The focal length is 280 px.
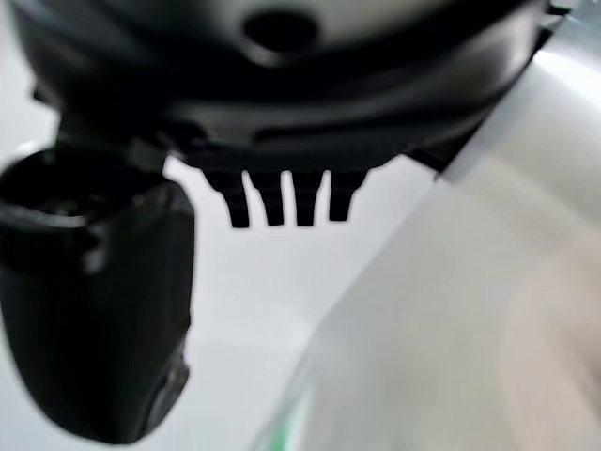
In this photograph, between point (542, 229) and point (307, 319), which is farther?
point (307, 319)

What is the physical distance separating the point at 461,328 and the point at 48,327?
0.18 m

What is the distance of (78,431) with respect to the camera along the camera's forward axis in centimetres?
7.1

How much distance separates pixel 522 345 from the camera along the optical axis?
5.09 inches

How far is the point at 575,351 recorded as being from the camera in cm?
11.3

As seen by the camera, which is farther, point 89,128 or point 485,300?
point 485,300

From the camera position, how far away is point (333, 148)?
0.07m

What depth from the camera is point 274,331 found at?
0.62 m

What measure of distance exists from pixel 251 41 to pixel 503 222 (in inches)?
7.51

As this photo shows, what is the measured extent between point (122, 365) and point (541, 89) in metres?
0.31

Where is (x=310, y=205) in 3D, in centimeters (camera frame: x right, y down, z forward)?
(0.6, -1.6, 15.0)

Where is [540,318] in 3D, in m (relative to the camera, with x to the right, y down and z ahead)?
(0.109, 0.038, 0.129)

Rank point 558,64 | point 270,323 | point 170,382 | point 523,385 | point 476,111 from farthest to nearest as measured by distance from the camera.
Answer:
point 270,323 > point 558,64 > point 523,385 > point 170,382 > point 476,111

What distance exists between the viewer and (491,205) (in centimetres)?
20.1

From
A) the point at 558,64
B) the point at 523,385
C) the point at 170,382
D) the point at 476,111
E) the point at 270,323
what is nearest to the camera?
the point at 476,111

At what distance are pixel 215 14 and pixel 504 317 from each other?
0.17 meters

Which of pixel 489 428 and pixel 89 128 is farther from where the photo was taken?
pixel 489 428

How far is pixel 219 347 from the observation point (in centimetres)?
57.6

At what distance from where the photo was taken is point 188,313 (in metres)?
0.09

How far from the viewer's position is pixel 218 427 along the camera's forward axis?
0.49 metres

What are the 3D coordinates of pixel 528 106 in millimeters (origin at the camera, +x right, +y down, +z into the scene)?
(181, -102, 224)

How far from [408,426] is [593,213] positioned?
0.14m
